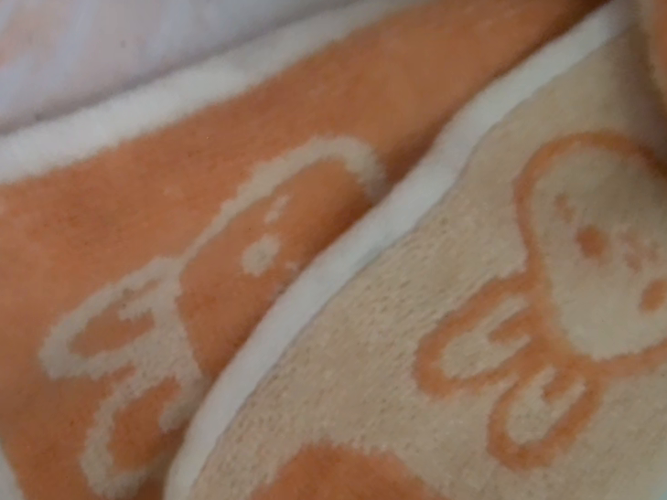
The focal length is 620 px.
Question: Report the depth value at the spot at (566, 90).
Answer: 12.0 centimeters

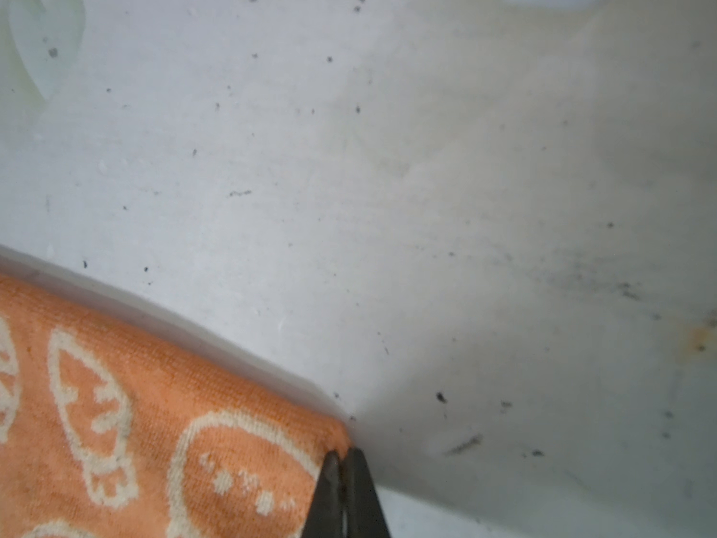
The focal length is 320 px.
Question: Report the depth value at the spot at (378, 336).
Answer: 9.2 centimeters

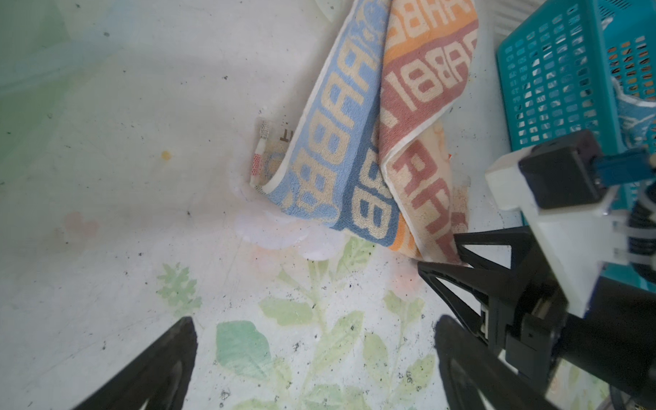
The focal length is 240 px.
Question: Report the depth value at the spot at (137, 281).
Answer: 14.8 centimeters

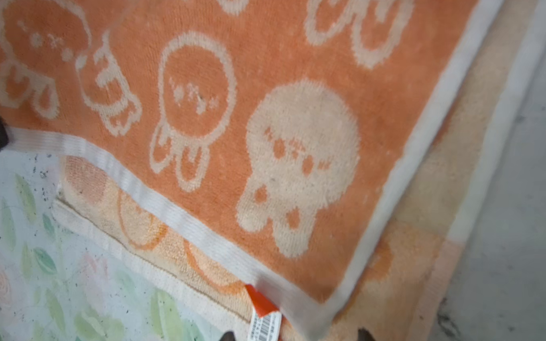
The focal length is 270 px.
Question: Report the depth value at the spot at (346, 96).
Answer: 9.8 centimeters

